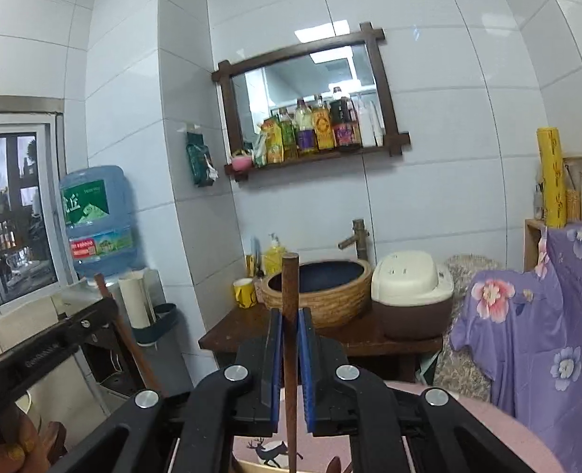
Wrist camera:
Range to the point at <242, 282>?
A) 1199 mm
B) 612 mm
A) 1199 mm
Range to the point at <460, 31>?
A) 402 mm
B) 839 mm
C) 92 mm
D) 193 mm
B) 839 mm
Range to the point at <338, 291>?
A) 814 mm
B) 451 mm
A) 814 mm
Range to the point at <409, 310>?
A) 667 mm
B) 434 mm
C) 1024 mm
A) 667 mm
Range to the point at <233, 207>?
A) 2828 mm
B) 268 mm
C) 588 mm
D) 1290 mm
D) 1290 mm
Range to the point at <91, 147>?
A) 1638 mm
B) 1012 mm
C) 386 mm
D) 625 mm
B) 1012 mm
